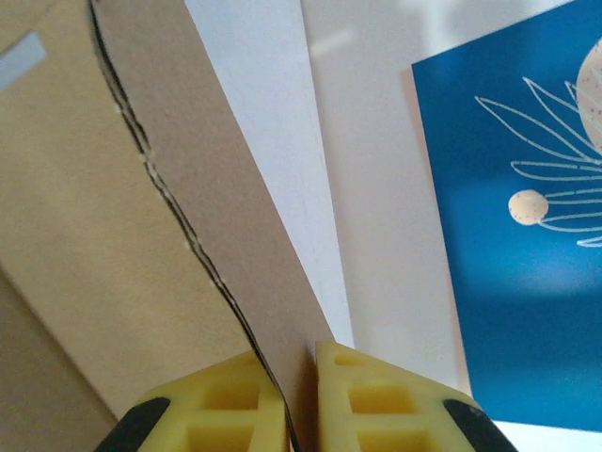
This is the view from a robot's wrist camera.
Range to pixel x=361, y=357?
approximately 8.0 cm
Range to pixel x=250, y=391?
approximately 7.1 cm
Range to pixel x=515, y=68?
approximately 38.0 cm
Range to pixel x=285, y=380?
approximately 7.1 cm
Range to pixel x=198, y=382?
approximately 6.9 cm
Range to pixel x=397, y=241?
approximately 45.4 cm
